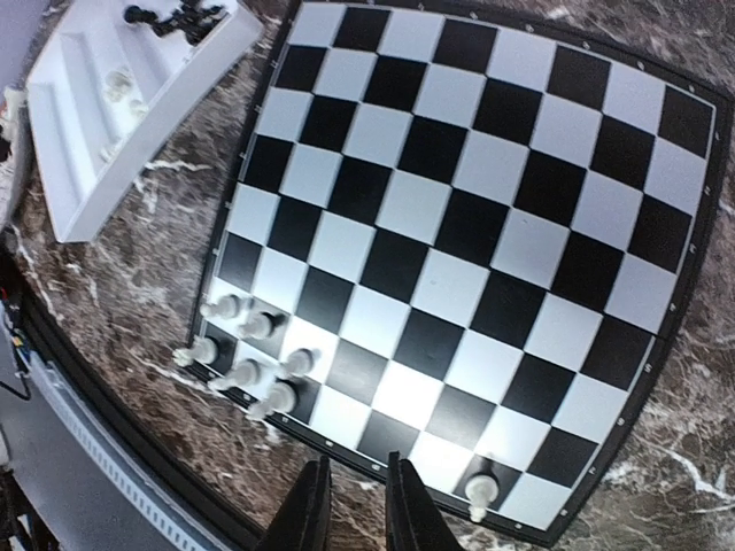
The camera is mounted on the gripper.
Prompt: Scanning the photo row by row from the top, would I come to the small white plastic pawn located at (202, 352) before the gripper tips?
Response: Yes.

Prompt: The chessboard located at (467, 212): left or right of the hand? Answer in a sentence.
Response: To line up with the chessboard located at (467, 212), the gripper must shift right.

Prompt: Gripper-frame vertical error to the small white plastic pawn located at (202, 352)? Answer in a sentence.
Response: In gripper coordinates, the vertical correction needed to align with the small white plastic pawn located at (202, 352) is 0.063 meters down.

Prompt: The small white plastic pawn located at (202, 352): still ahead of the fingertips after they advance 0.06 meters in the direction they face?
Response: Yes.

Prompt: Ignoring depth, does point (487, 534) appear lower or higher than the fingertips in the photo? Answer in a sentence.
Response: Point (487, 534) is lower in the photo.

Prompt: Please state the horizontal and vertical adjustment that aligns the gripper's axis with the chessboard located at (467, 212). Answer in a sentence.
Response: To line the gripper up with the chessboard located at (467, 212) in its own frame, it should move 0.054 meters right and 0.034 meters up.

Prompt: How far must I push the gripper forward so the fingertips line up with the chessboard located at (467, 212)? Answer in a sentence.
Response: The chessboard located at (467, 212) lies ahead of the gripper tips, along the gripper axis, by 0.122 meters.

